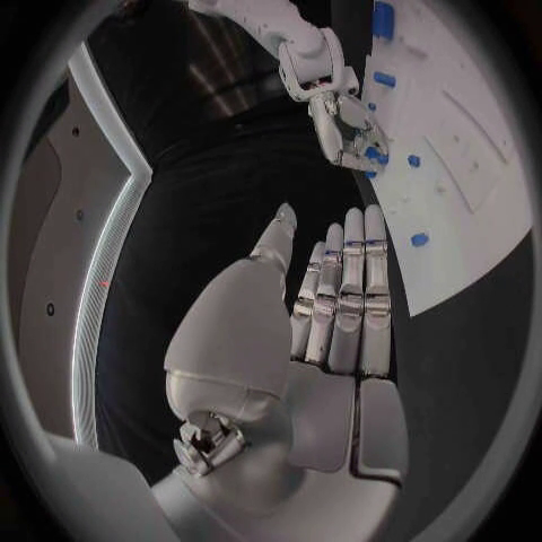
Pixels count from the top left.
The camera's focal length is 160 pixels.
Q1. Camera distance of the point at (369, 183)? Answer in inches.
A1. 12.7 in.

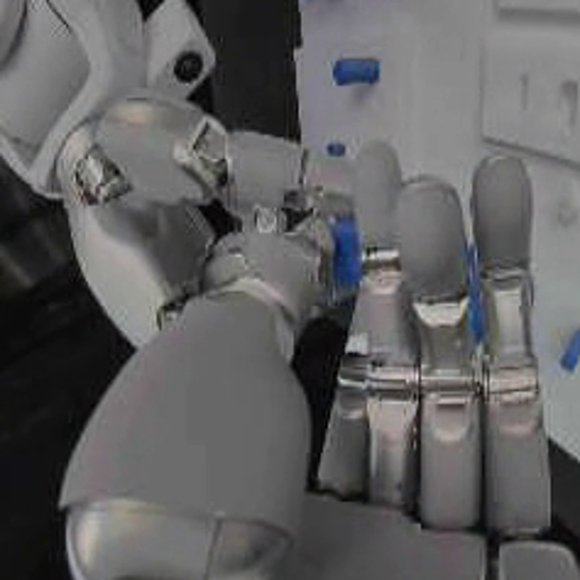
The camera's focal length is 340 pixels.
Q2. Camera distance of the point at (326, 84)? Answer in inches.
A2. 11.1 in.

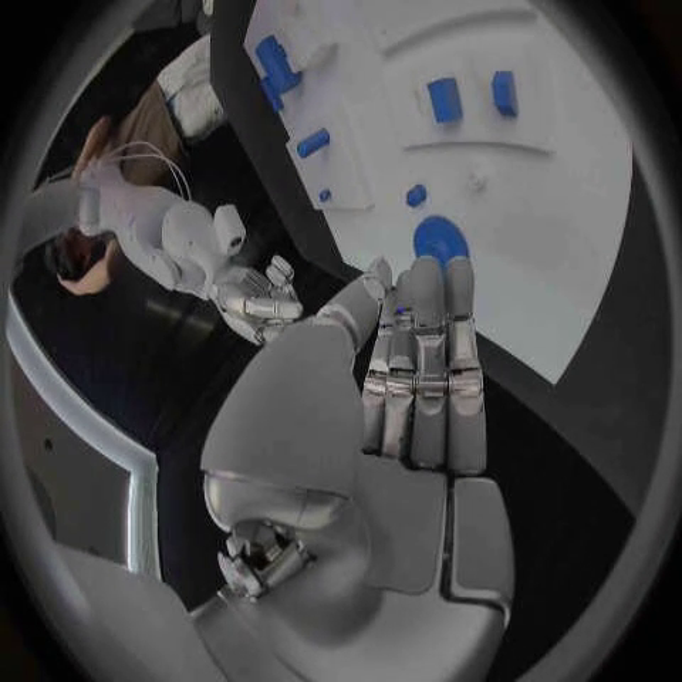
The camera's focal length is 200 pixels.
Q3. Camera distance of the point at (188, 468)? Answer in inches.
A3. 34.4 in.

